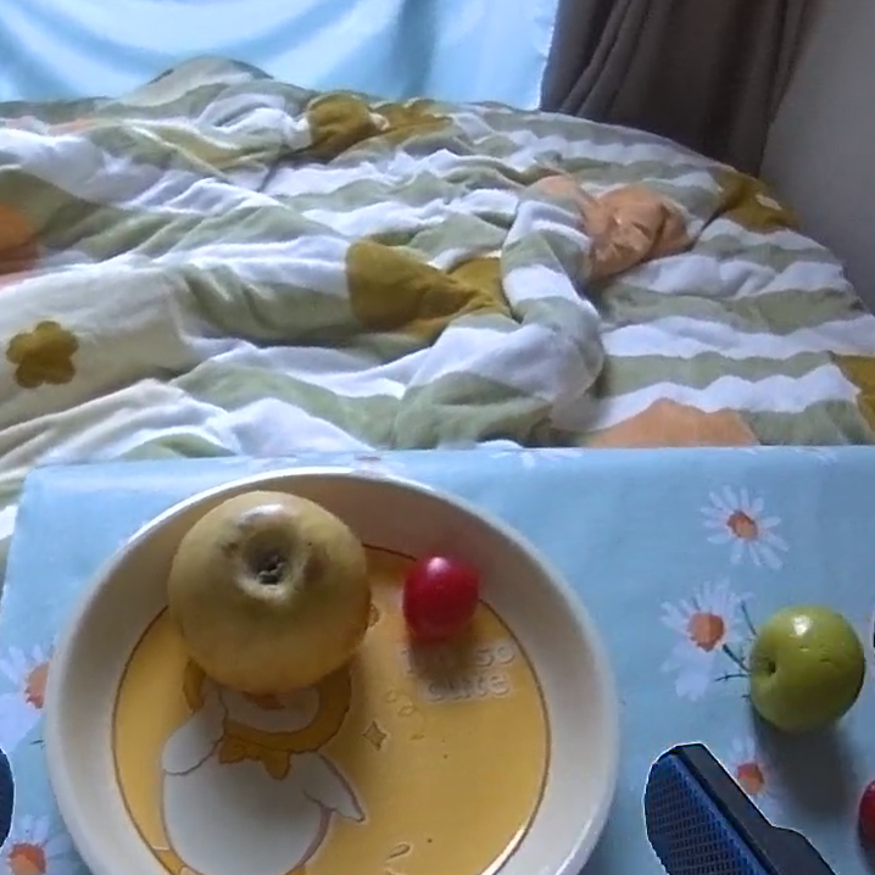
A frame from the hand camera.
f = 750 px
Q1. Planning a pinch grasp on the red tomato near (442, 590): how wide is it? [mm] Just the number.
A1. 30

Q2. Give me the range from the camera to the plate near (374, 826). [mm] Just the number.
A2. 248

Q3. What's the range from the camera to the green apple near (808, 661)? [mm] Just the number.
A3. 251

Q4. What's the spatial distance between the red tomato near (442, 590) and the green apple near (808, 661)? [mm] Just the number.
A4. 153

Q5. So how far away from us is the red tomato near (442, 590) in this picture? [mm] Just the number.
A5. 282

